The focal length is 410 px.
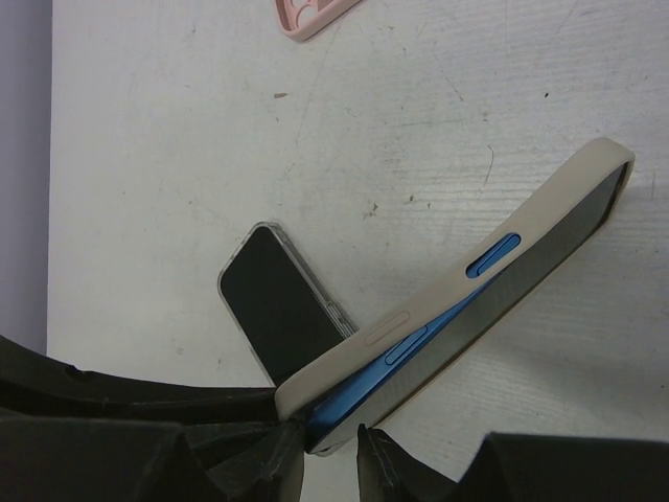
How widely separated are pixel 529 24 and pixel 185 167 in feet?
0.78

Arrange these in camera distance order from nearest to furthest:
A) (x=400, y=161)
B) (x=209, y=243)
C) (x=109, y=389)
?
1. (x=109, y=389)
2. (x=400, y=161)
3. (x=209, y=243)

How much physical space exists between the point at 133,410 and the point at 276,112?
191 millimetres

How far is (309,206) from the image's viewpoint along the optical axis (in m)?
0.25

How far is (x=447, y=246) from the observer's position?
20.2 centimetres

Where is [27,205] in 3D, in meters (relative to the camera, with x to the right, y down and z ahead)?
(-0.367, -0.053, 0.490)

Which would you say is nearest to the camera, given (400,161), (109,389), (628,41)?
(109,389)

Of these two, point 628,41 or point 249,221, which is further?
point 249,221

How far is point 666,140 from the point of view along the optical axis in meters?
0.15

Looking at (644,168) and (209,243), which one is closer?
(644,168)

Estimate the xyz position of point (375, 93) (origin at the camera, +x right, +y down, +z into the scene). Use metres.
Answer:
(0.022, -0.081, 0.212)

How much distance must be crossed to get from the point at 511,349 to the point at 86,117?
0.40 m

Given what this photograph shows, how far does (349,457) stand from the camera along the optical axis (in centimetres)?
25.5

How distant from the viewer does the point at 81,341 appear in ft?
1.48

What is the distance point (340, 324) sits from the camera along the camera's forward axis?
23.7 cm

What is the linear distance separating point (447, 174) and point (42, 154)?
0.48 m

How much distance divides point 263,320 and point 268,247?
0.164 ft

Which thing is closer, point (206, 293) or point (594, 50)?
point (594, 50)

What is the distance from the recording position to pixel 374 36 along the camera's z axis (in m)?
0.21

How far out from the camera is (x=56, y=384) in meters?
0.11

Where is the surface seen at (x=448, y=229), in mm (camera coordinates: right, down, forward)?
(57, -10, 201)

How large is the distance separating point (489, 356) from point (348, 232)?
0.10 m

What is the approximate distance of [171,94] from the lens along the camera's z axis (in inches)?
11.98
